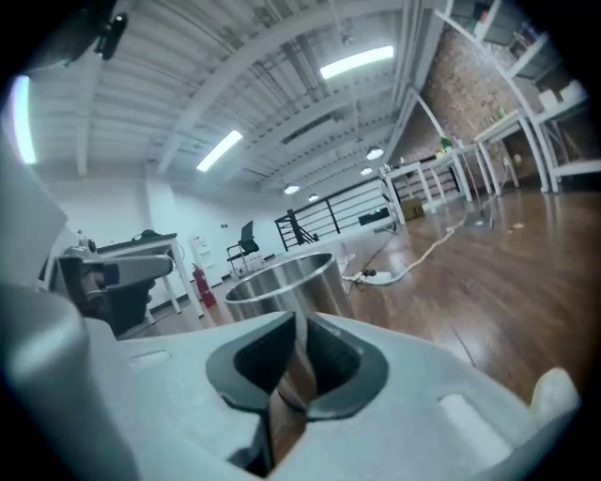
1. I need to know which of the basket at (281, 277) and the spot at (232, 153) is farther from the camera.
The spot at (232, 153)
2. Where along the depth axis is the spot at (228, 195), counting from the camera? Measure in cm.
396.9 cm
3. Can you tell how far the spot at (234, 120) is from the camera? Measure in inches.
84.8 in
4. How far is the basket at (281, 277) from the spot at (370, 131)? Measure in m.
5.432 m
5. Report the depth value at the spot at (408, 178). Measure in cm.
177.5 cm
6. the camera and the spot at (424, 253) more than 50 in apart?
No
